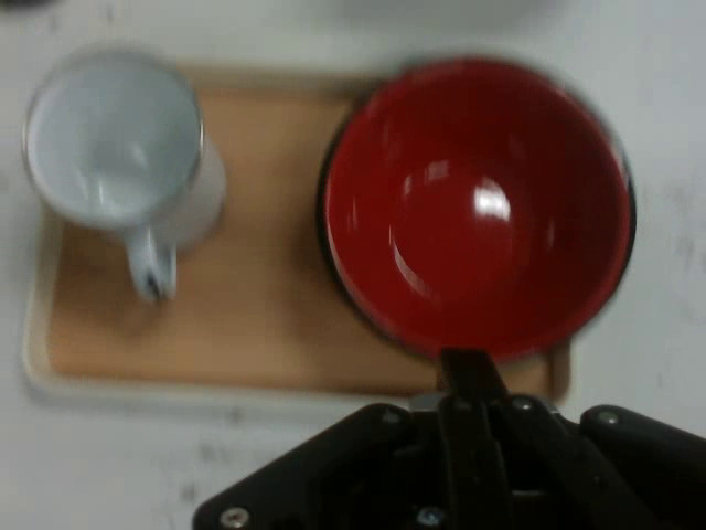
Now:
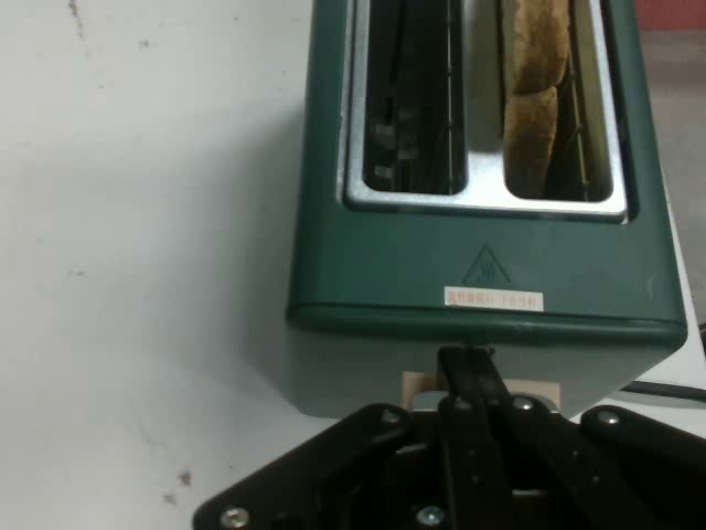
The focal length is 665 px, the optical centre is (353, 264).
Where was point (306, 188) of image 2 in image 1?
out of view
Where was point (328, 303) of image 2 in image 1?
out of view
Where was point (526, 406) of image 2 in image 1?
on the gripper
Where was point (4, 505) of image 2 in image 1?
out of view
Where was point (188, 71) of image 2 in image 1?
out of view
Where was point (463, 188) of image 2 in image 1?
out of view
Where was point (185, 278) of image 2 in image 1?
out of view
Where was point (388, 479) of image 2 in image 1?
moved
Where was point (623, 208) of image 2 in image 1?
out of view
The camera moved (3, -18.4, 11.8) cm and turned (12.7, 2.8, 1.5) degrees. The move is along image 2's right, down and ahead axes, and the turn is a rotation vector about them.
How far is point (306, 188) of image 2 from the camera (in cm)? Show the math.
Match in image 1: out of view, so can't triangulate
Estimated depth ≈ 22.3 cm
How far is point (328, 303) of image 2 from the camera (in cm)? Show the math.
Match in image 1: out of view, so can't triangulate
Estimated depth ≈ 20.5 cm
